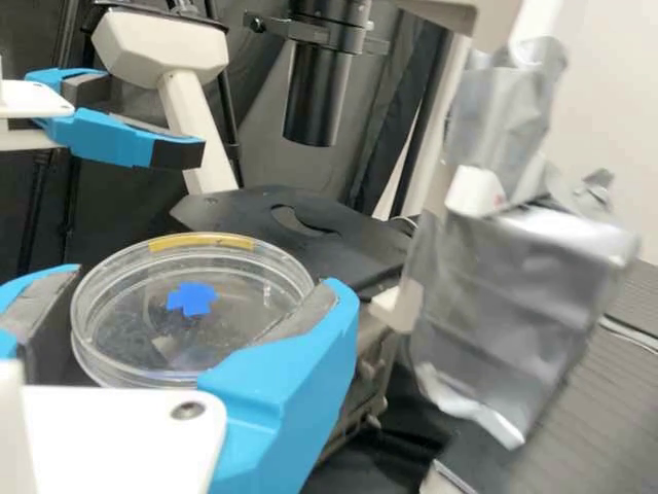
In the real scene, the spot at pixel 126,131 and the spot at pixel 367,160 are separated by 101.1 cm, point to point.
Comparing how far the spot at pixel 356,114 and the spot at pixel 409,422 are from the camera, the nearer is the spot at pixel 409,422.
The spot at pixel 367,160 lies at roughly 131.8 cm from the camera.
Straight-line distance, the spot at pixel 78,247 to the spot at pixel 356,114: 76.1 cm.
